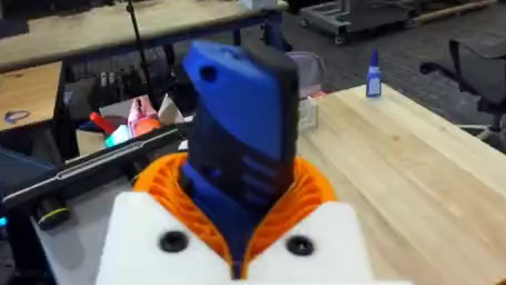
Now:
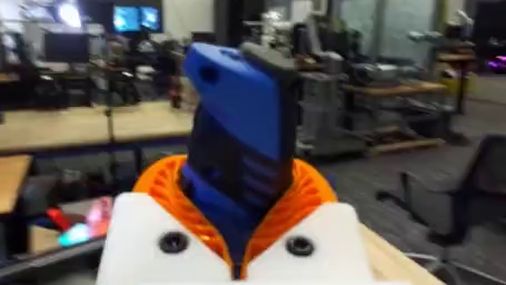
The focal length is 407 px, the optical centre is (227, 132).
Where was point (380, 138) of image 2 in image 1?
[423, 6]
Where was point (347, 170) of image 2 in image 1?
[388, 44]
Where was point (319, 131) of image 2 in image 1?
[355, 5]
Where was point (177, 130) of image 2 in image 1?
[204, 20]
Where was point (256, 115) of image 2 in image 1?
moved
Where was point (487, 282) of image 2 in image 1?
out of view
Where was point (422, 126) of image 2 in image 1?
out of view
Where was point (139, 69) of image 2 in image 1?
out of view
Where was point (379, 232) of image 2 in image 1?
[423, 105]
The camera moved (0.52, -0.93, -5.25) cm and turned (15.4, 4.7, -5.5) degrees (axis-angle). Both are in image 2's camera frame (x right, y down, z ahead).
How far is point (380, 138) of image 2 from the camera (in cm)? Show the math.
Same point in image 1: (423, 6)
Lens distortion: small
With the camera's turn undone = (423, 6) rotated by (-15.4, -4.7, 5.5) degrees = (382, 138)
Disparity in x = 382 - 380 = 2 px, too small to triangulate
Estimated depth ≈ 450.3 cm
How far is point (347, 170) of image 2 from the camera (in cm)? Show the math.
Same point in image 1: (388, 44)
Lens distortion: small
With the camera's turn undone = (388, 44) rotated by (-15.4, -4.7, 5.5) degrees = (350, 169)
Disparity in x = 350 - 347 = 3 px, too small to triangulate
Estimated depth ≈ 372.7 cm
